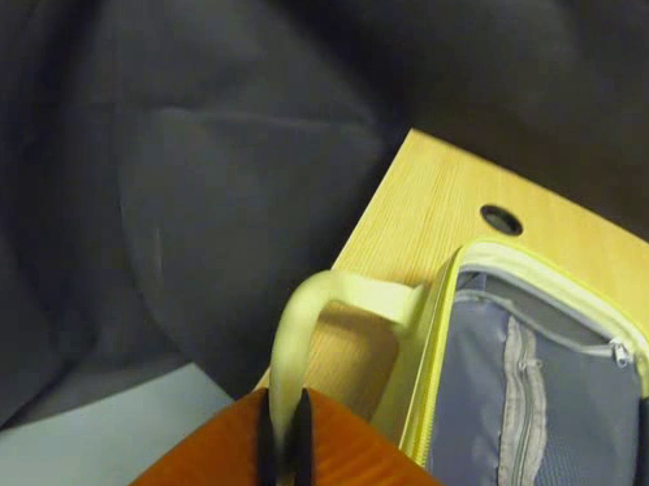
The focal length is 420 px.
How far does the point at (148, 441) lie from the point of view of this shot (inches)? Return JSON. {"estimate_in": 29.4}
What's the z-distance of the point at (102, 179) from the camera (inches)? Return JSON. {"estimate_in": 20.2}
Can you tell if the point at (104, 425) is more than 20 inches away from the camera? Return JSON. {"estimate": true}
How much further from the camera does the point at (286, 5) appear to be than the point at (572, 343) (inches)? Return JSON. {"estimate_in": 8.1}
